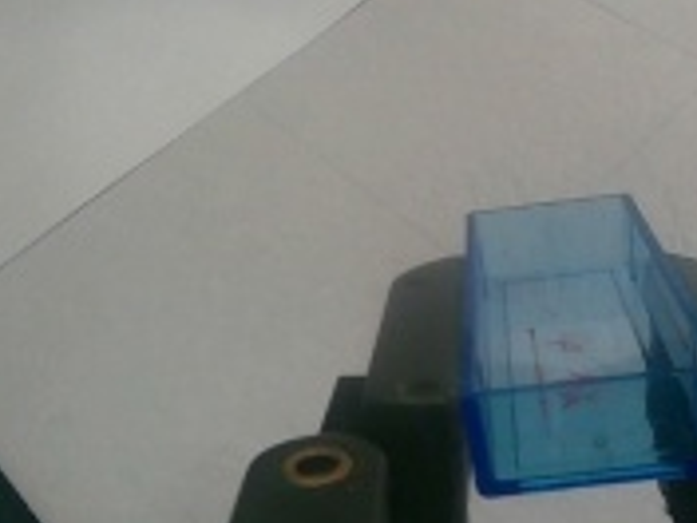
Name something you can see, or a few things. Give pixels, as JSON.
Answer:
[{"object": "empty blue cap", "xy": [592, 346]}]

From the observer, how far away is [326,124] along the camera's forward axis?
24.6 cm

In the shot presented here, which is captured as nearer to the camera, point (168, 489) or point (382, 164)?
point (168, 489)

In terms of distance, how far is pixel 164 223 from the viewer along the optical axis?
0.787 ft

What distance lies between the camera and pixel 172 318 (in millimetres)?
222

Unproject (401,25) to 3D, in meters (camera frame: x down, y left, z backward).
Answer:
(-0.071, -0.017, -0.262)

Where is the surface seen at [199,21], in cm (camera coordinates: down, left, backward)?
(-7.5, 4.5, -28.2)

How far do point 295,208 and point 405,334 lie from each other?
0.146m

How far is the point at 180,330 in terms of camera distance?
8.65 inches

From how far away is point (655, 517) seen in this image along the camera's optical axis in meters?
0.167

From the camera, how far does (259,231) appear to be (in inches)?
9.09

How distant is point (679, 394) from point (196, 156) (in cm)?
19.4

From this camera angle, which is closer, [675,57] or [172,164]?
[675,57]

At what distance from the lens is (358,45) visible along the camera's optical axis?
0.857ft

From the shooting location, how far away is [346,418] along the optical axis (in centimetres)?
8.0

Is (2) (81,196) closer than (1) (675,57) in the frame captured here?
No

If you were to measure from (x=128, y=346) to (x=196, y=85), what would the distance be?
8.7 centimetres

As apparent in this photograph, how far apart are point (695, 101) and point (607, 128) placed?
0.025m
